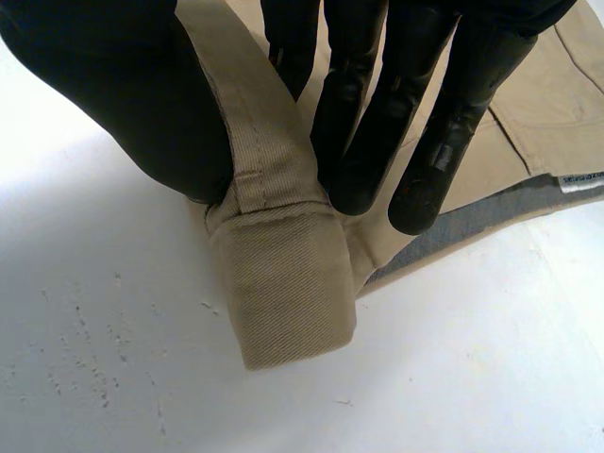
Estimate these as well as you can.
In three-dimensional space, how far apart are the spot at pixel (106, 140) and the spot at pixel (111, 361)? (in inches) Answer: 3.0 inches
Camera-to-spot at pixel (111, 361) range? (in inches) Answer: 4.5 inches
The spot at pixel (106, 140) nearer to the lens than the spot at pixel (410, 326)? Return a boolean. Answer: true
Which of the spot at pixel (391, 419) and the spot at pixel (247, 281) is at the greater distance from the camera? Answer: the spot at pixel (391, 419)
